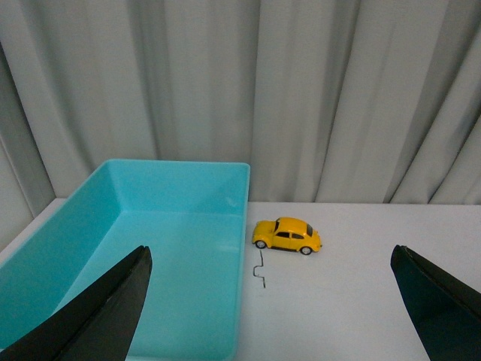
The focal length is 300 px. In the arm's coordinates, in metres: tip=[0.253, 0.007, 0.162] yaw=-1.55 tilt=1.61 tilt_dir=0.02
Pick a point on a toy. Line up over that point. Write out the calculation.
Toy: pixel (286, 233)
Going straight down, the gripper lands: below the image
Error right in the image ≈ 0.067 m
Error up in the image ≈ 0.286 m
Image right, in the arm's axes = (cos(yaw), sin(yaw)) = (cos(-1.55), sin(-1.55)) = (0.021, -1.000)
Image up, in the arm's axes = (-sin(yaw), cos(yaw)) = (1.000, 0.021)
Move = error right · image right + error up · image up = 0.067 · (0.021, -1.000) + 0.286 · (1.000, 0.021) = (0.287, -0.061) m
New position = tip + move = (0.253, 0.007) + (0.287, -0.061) = (0.540, -0.054) m
Length of the move = √(0.287² + (-0.061)²) = 0.293 m
Lined up already (within 0.02 m)? 0.293 ≥ 0.02, so no
